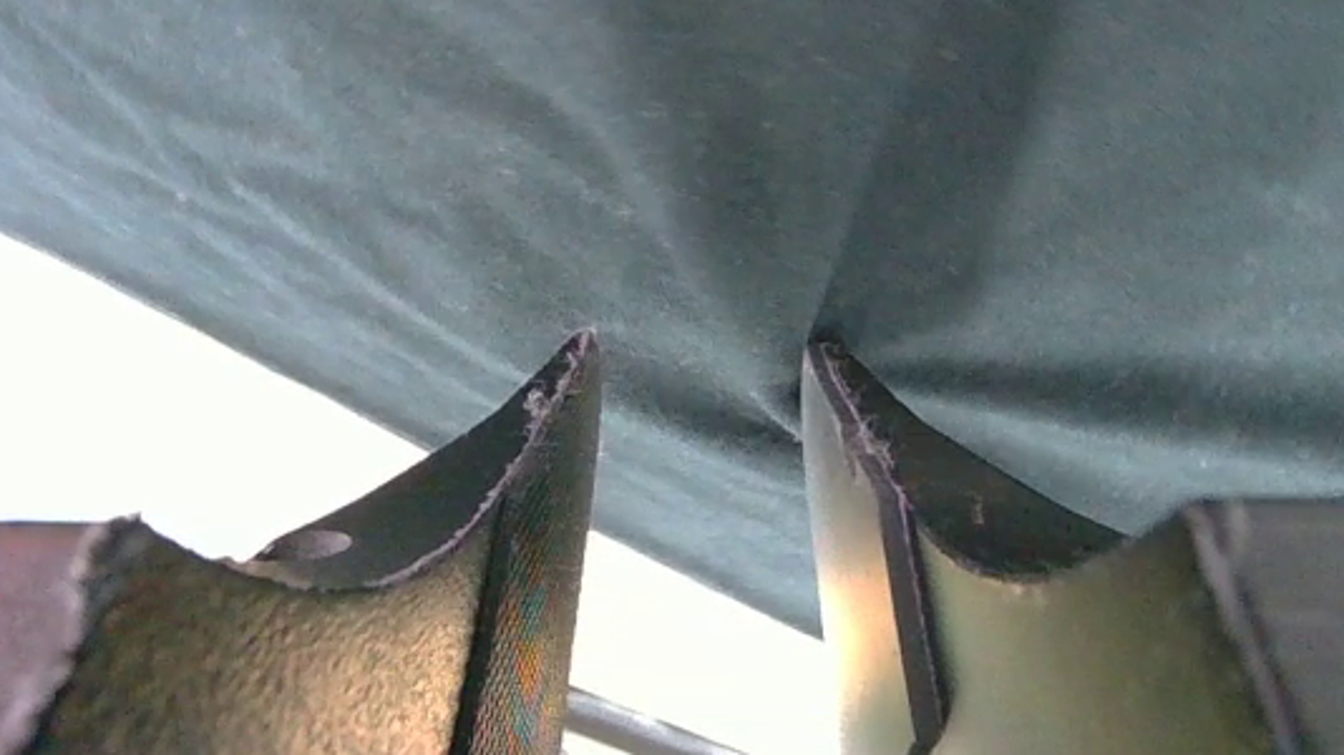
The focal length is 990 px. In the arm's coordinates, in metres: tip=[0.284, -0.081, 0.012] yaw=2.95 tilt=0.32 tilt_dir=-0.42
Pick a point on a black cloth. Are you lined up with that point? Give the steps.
Black cloth: pixel (1023, 11)
Where the gripper would land: (710, 356)
Error right in the image ≈ 0.032 m
Error up in the image ≈ 0.070 m
Image right, in the arm's axes = (cos(yaw), sin(yaw)) = (cos(2.95), sin(2.95)) = (-0.982, 0.190)
Image up, in the arm's axes = (-sin(yaw), cos(yaw)) = (-0.190, -0.982)
Move = error right × image right + error up × image up = 0.032 × (-0.982, 0.190) + 0.070 × (-0.190, -0.982) = (-0.045, -0.063) m
Target = tip + move = (0.284, -0.081) + (-0.045, -0.063) = (0.239, -0.144) m
Distance to move = √((-0.045)² + (-0.063)²) = 0.077 m
Lined up (within 0.02 m)? 0.077 ≥ 0.02, so no
